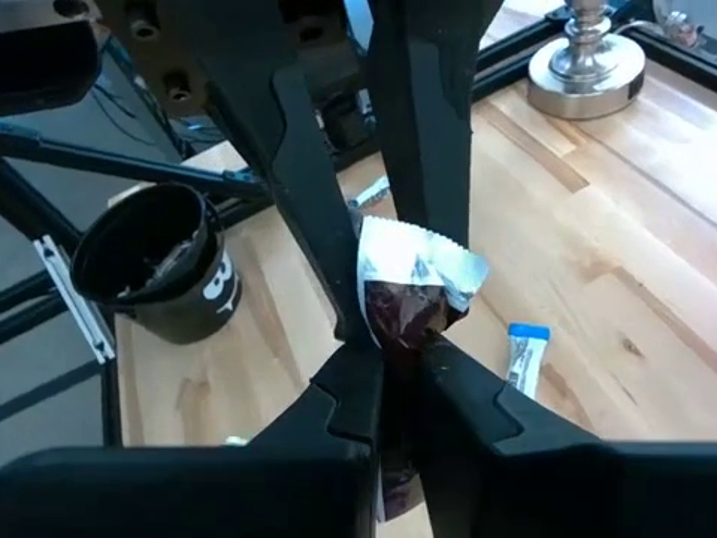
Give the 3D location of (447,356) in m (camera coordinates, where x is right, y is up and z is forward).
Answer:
(0.015, -0.015, 0.085)

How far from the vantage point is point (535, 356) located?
15.64 inches

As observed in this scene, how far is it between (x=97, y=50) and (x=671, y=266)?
46.0 cm

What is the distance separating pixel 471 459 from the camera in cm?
6.1

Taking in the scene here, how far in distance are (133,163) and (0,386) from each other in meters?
1.76

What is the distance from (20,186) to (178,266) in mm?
207

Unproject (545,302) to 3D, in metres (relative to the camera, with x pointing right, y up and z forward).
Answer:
(0.169, -0.030, 0.438)

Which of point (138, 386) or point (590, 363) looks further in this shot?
point (138, 386)

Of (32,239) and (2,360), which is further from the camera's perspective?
(2,360)

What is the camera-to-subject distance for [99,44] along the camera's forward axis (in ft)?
0.41

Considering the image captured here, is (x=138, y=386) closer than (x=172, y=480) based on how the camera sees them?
No

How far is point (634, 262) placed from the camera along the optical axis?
439 mm

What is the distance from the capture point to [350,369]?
80mm

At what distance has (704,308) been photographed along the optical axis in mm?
397

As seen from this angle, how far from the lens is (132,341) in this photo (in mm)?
550

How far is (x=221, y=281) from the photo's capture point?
499 millimetres

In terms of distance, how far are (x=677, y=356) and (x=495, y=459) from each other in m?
0.41

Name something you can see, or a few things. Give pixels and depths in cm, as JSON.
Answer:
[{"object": "small candy", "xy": [404, 292], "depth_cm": 8.7}]
